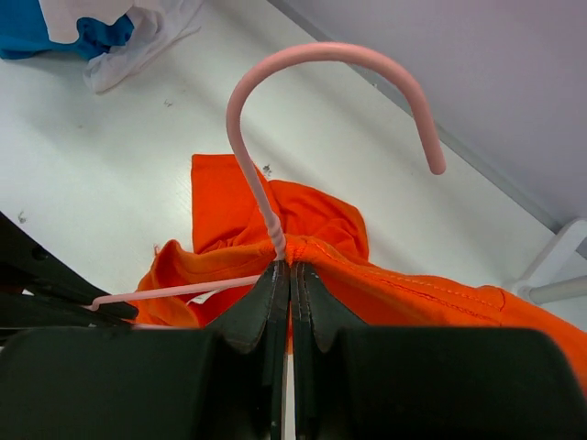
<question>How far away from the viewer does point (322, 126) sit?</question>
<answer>about 24.2in</answer>
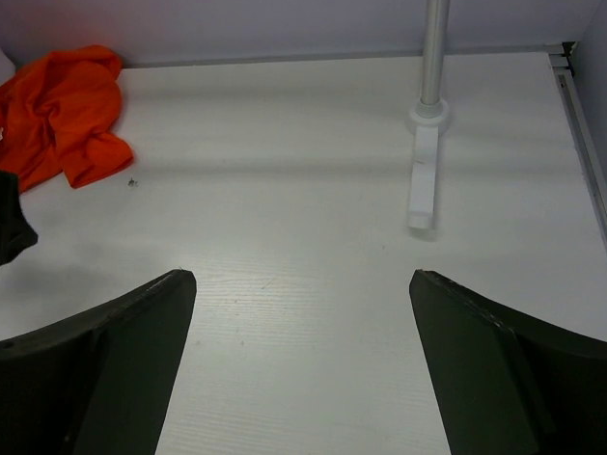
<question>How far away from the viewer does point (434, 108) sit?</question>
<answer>about 20.1in</answer>
